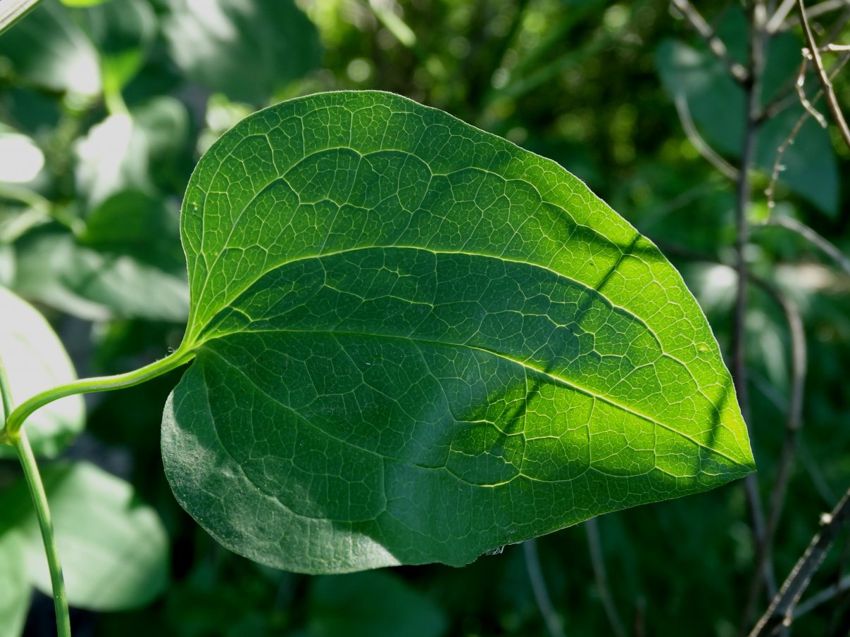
distance from camera to the surface at (452, 253) = 0.166 metres
distance the leaf midrib at (509, 360) to the surface at (437, 430) = 0.015 metres
the leaf midrib depth from viewpoint = 0.167 metres
sensor-to-surface at (264, 433) distance = 0.171 metres
